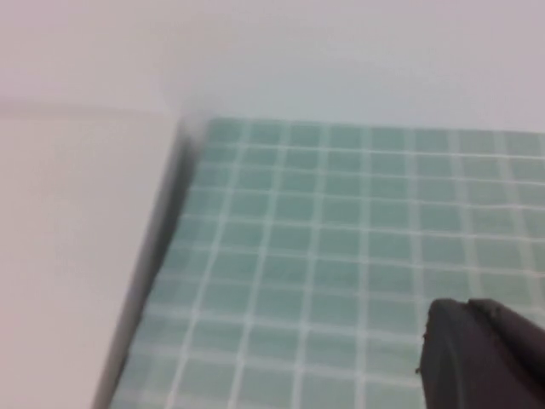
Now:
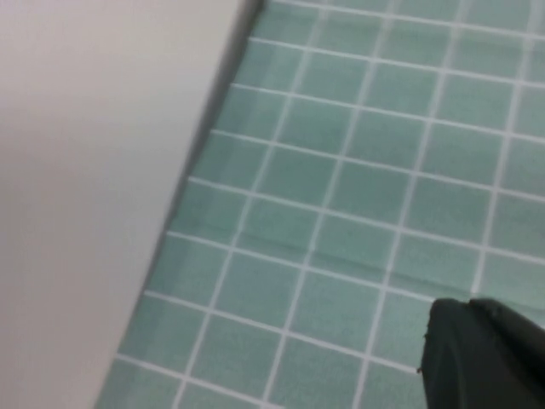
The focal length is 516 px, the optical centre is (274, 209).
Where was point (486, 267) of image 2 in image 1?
out of view
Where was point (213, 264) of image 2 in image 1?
out of view
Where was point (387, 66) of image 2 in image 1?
[257, 365]
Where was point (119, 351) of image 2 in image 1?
out of view
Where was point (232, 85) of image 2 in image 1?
[115, 398]
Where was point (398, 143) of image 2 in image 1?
out of view
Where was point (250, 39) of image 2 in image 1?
[132, 348]
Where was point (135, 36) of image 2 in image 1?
[20, 358]
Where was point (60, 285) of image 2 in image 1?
out of view
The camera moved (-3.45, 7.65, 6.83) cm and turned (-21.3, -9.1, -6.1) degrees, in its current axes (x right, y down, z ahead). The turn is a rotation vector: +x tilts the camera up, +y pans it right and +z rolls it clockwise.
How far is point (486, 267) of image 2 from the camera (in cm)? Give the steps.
Match in image 1: out of view, so can't triangulate
Depth by eye ~ 33.3 cm
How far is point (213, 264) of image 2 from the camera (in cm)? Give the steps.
Match in image 1: out of view, so can't triangulate
Depth by eye ~ 37.3 cm
